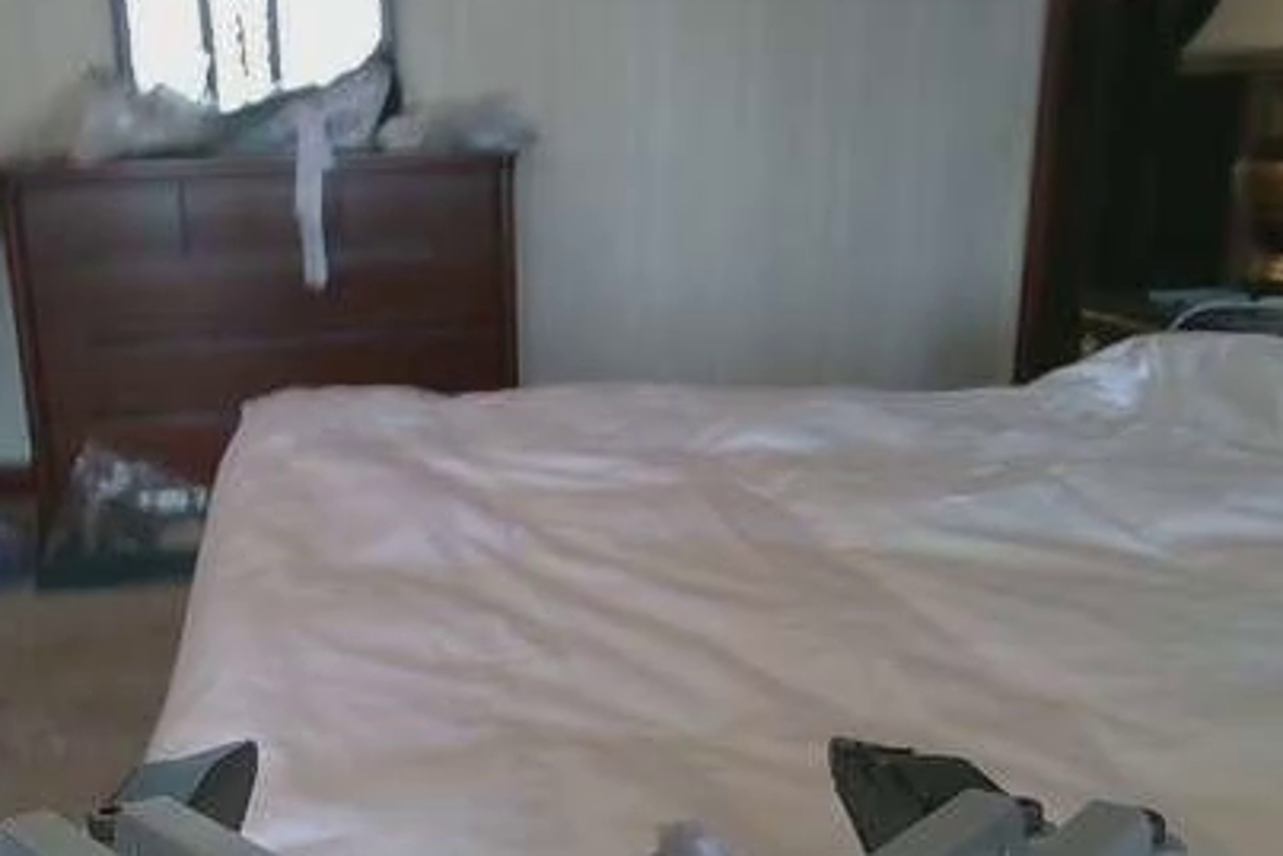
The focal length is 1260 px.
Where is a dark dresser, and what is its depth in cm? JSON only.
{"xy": [167, 310], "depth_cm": 290.7}
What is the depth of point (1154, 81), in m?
3.40
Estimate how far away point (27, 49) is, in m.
3.17
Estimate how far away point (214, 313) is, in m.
2.92
